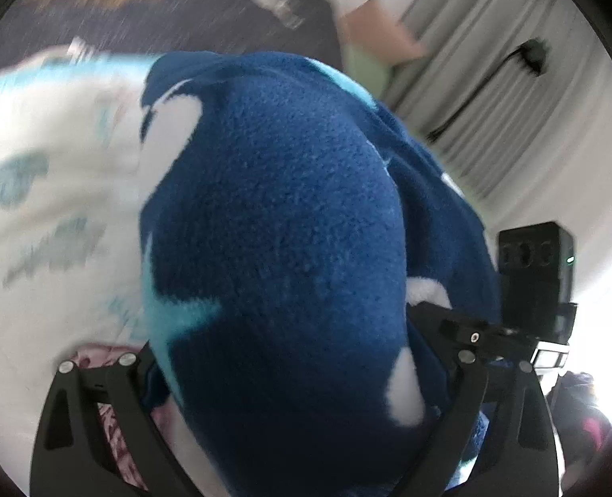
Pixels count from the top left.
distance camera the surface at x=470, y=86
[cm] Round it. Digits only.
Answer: 66
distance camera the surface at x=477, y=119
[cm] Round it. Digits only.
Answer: 69
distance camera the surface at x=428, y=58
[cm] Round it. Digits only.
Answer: 74
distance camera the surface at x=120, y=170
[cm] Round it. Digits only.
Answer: 25
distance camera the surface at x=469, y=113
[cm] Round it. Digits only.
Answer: 71
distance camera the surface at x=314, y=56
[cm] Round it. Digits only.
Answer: 54
